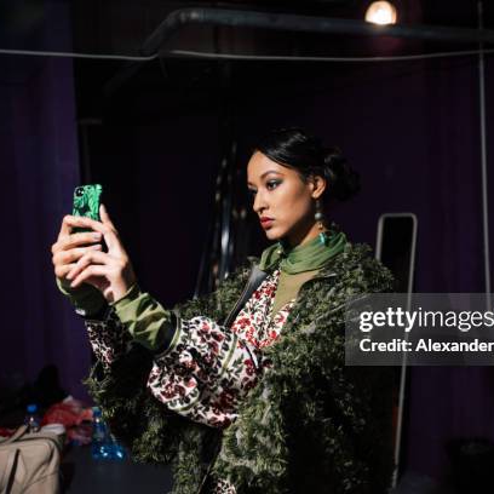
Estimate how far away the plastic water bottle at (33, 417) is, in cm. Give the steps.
Endpoints: (31, 403), (33, 432)
Real size ~ 13.8 cm
Size in the image = sqrt((33 - 31)**2 + (432 - 403)**2) = 29 px
Focal length ~ 590 px
Depth = focal length * real size / size in the image = 590 * 13.8 / 29 = 280.8 cm
